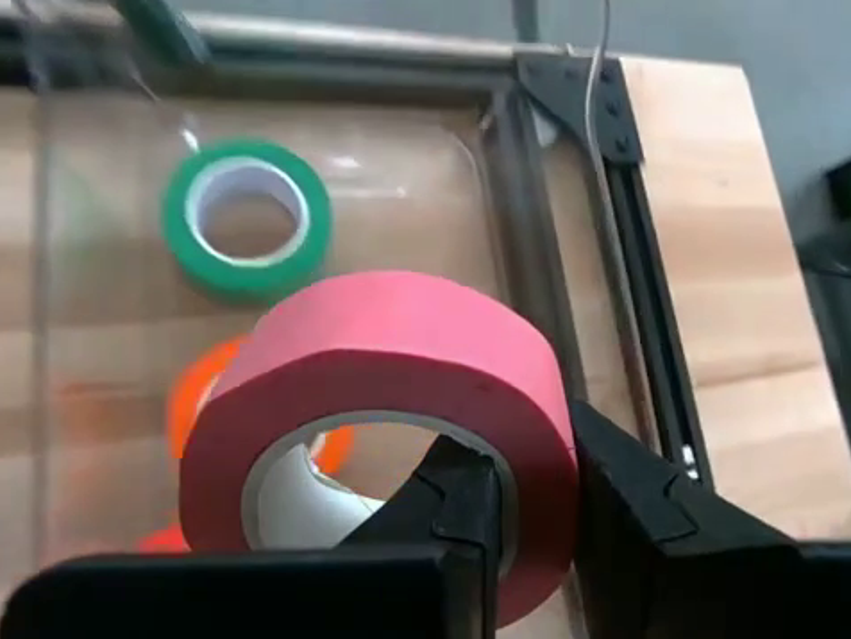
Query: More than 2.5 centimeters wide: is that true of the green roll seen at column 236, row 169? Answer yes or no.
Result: yes
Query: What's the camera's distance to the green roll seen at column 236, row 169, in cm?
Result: 22.0
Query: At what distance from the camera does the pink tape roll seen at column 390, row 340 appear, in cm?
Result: 7.7
